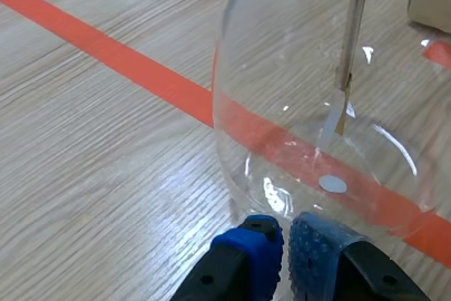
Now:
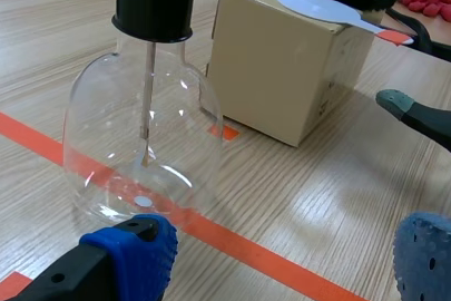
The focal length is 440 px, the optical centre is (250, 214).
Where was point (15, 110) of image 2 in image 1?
[154, 47]
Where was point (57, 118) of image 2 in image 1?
[207, 54]
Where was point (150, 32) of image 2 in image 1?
out of view
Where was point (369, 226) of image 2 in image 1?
out of view
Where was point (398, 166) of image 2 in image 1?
out of view
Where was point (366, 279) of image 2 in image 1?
out of view
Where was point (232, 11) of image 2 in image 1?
out of view
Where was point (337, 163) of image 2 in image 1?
out of view
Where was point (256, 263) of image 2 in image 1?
out of view
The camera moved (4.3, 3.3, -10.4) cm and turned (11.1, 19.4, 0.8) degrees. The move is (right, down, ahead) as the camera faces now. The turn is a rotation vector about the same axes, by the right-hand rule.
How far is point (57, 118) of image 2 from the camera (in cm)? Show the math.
Match in image 1: (207, 54)
Lens distortion: small
Corrected for the turn = (207, 54) rotated by (-11.1, -19.4, -0.8) degrees = (49, 137)
Parallax in y = 137 - 118 = 19 px
Pixels from centre = 137 - 214 = -77 px
Depth = (focal length * move down - pixels from centre * move ahead) / parallax = (440 * 3.3 - (-77) * (-10.4)) / 19 = (1452 - 800.8) / 19 = 651.2 / 19 = 34.3 cm
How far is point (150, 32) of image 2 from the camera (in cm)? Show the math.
Match in image 1: out of view, so can't triangulate
Depth ~ 21.1 cm
